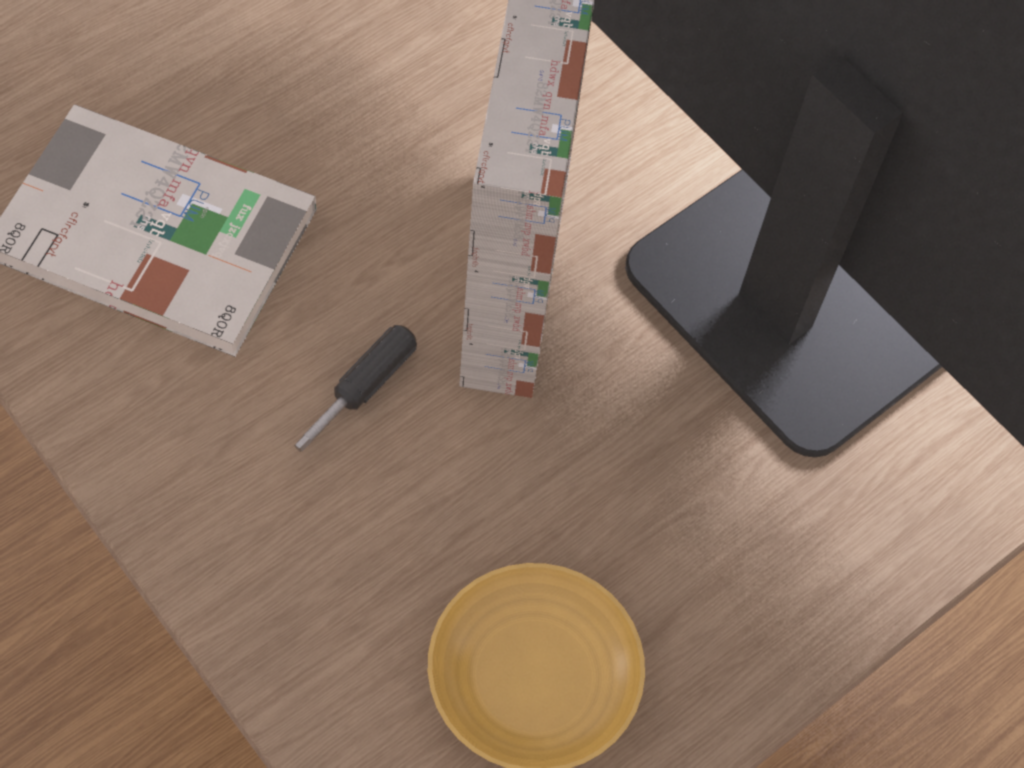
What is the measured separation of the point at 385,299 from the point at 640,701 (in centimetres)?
35.6

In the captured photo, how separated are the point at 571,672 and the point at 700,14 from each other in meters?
0.456

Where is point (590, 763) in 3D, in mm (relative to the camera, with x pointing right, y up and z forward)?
(52, -251, 1185)

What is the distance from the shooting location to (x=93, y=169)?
4.434 ft

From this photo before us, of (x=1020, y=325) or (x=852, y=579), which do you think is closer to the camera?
(x=1020, y=325)

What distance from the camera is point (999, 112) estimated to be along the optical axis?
1.026 m

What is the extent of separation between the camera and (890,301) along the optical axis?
123.2 cm

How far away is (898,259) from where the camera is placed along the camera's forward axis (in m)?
1.195

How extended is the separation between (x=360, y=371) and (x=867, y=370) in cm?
37.3

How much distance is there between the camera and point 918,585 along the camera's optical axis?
49.48 inches

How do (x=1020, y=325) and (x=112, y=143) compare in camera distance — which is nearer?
(x=1020, y=325)

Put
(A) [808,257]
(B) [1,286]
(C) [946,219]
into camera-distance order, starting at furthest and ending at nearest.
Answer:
(B) [1,286], (A) [808,257], (C) [946,219]

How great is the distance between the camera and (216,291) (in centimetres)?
130.9

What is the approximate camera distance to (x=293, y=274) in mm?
1343

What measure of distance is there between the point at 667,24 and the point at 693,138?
6.82 inches

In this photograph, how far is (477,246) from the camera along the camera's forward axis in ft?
3.717

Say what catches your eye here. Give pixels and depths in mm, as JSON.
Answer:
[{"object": "book", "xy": [153, 229], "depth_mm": 1330}, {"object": "box", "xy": [521, 191], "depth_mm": 1071}]

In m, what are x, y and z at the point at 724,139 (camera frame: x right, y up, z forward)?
(0.153, 0.176, 1.288)
